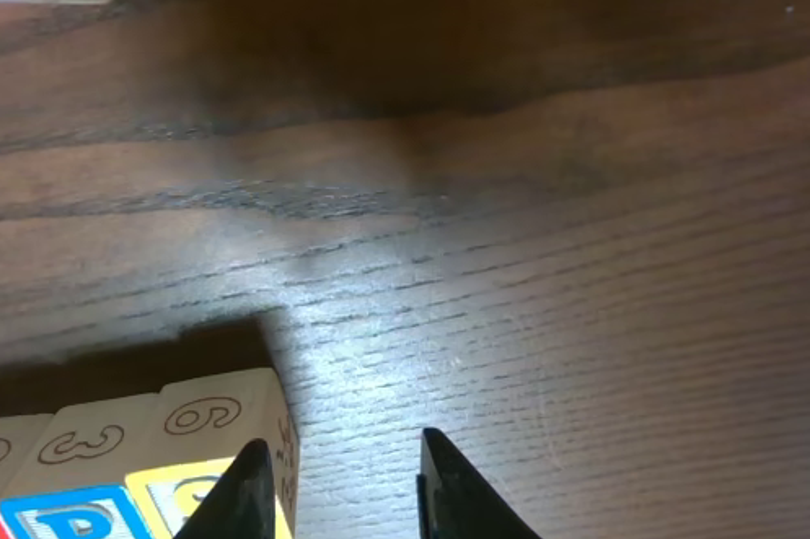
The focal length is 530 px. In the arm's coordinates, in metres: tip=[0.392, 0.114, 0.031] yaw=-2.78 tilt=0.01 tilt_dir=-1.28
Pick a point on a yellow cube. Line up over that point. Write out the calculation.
Yellow cube: pixel (215, 445)
Going straight down, the gripper lands at: (332, 362)
Error right in the picture ≈ -0.025 m
Error up in the picture ≈ -0.006 m
Picture right, in the arm's axes = (cos(yaw), sin(yaw)) = (cos(-2.78), sin(-2.78)) = (-0.935, -0.354)
Picture up, in the arm's axes = (-sin(yaw), cos(yaw)) = (0.354, -0.935)
Move = error right × picture right + error up × picture up = -0.025 × (-0.935, -0.354) + (-0.006) × (0.354, -0.935) = (0.021, 0.014) m
Target = tip + move = (0.392, 0.114) + (0.021, 0.014) = (0.413, 0.128) m
Length of the move = √(0.021² + 0.014²) = 0.025 m
Already lined up (within 0.02 m)? 0.025 ≥ 0.02, so no
